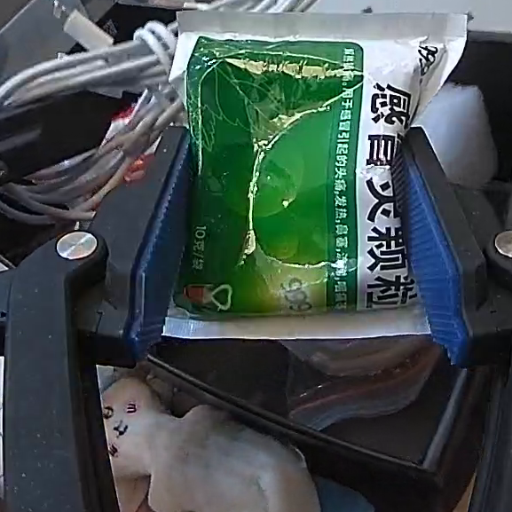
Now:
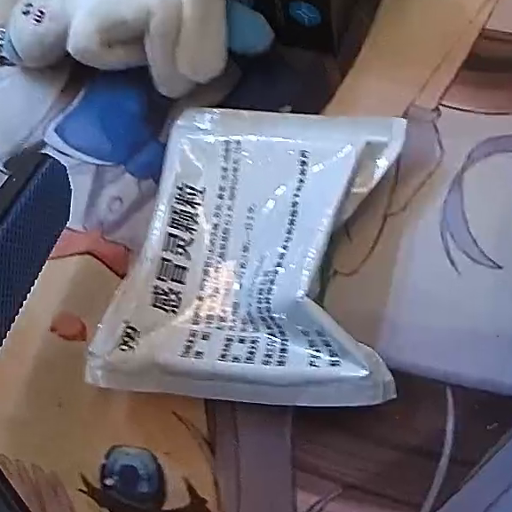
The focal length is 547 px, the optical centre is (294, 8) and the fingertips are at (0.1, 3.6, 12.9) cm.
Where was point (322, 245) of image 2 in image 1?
out of view
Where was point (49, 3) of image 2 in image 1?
[121, 442]
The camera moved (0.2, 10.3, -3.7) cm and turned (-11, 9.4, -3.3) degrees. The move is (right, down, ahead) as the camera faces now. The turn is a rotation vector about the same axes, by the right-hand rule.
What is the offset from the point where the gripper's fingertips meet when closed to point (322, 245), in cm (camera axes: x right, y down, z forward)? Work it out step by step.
Match in image 1: out of view, so can't triangulate
Estimated depth ≈ 11.7 cm
Right of the camera ≈ 0.6 cm
Down from the camera ≈ 5.4 cm
Offset = (right, down, depth) − fingertips = (0.6, 5.4, 11.7) − (0.1, 3.6, 12.9) = (0.5, 1.8, -1.2) cm
Is that point where the fingertips would close? maybe
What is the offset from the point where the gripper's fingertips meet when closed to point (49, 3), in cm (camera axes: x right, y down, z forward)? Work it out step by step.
Match in image 1: (121, 442)
Lens distortion: too large to triangulate
Estimated depth ≈ 16.3 cm
Right of the camera ≈ -7.9 cm
Down from the camera ≈ -0.2 cm
Offset = (right, down, depth) − fingertips = (-7.9, -0.2, 16.3) − (0.1, 3.6, 12.9) = (-8.0, -3.8, 3.4) cm
Is that point where the fingertips would close? no
